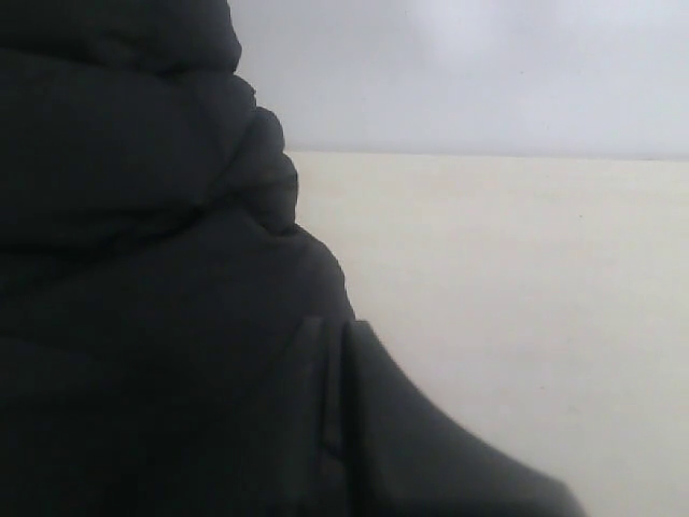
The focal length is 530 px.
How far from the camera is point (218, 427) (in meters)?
0.071

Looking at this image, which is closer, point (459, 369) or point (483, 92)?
point (459, 369)

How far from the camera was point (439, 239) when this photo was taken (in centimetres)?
52.0

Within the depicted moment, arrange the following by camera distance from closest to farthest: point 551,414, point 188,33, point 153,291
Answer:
1. point 153,291
2. point 188,33
3. point 551,414

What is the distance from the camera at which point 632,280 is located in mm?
470

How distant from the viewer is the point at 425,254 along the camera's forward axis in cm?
49.8

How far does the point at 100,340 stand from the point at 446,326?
1.048ft

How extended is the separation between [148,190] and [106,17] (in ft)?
0.162

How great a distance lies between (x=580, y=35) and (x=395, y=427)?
0.642 meters

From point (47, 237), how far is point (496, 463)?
113mm

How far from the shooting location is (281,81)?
2.049 feet

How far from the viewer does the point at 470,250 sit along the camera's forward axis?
0.505m

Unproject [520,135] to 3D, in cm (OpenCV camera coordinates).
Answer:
(22.2, -12.4, 66.4)

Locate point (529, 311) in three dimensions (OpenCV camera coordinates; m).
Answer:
(0.152, 0.063, 0.433)

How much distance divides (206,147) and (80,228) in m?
0.046

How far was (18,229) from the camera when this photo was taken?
0.124 meters

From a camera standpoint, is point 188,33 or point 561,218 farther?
point 561,218

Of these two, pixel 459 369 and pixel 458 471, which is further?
pixel 459 369

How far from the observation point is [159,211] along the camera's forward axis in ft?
0.478

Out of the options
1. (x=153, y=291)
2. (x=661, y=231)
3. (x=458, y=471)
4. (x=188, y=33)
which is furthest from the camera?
(x=661, y=231)

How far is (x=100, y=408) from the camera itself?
0.427ft

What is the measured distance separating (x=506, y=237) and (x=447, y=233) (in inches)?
2.27

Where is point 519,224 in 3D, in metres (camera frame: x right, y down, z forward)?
(0.182, -0.010, 0.547)
